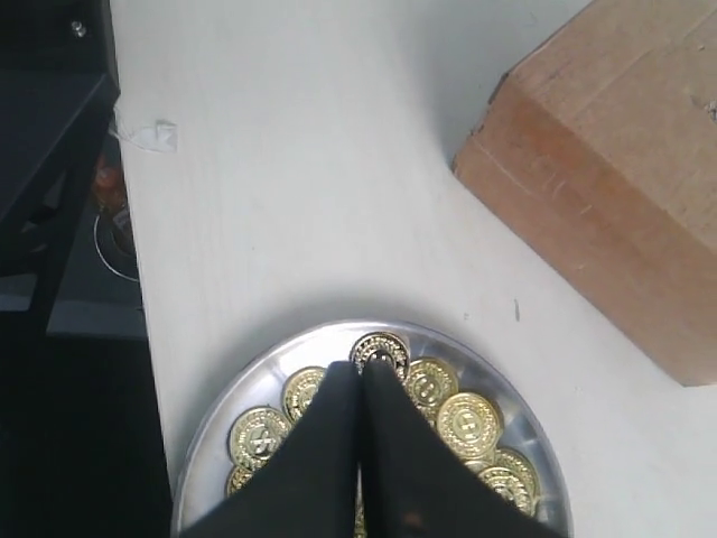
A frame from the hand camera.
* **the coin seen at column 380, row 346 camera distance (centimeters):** 32
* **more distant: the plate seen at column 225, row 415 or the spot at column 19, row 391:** spot at column 19, row 391
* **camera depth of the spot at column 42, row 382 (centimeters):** 48
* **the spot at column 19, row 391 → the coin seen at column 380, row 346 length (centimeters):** 33
